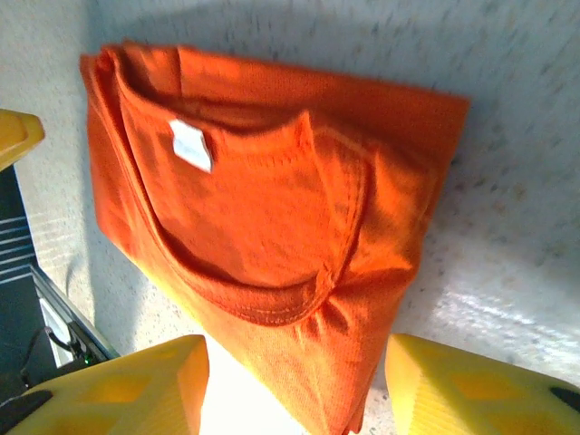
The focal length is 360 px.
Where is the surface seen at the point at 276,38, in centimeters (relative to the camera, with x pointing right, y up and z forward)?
(-0.6, 7.7, 14.8)

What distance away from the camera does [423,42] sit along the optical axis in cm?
11.0

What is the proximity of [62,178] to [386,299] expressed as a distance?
0.417 meters

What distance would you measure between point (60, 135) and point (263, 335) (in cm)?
34.4

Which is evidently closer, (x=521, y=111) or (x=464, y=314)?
(x=521, y=111)

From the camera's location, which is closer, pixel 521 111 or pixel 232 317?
pixel 521 111

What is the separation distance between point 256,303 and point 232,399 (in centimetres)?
14.7

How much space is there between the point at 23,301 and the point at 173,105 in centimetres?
71.8

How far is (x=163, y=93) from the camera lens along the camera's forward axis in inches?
6.28

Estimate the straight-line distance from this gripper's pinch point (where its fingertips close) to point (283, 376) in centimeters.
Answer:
6.3

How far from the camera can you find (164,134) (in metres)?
0.160

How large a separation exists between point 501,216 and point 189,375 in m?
0.099

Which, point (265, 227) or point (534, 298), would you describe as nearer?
point (534, 298)

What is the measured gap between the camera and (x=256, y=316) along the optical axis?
0.472 ft

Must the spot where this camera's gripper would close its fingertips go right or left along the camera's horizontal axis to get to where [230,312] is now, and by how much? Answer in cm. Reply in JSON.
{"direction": "left", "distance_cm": 2.8}

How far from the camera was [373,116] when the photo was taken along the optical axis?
0.341 ft

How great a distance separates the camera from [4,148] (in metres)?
0.186

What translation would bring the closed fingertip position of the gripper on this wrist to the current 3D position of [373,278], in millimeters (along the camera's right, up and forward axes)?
(23, 18, 12)

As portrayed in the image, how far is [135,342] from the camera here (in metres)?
0.364

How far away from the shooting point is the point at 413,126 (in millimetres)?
98

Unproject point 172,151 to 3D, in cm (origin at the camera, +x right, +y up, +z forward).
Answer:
(-5.3, 3.1, 15.9)

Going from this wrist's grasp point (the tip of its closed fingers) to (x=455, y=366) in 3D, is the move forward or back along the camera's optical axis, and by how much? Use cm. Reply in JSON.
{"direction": "back", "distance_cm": 2.2}

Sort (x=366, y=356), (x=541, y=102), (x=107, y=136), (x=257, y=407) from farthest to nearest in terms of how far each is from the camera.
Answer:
1. (x=257, y=407)
2. (x=107, y=136)
3. (x=366, y=356)
4. (x=541, y=102)

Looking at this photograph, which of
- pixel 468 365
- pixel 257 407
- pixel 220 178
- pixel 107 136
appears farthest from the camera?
pixel 257 407

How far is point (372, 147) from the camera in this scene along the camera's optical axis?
0.303 ft

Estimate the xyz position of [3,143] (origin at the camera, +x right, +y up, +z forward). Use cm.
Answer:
(-15.2, 4.1, 18.5)

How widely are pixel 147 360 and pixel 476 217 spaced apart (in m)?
0.102
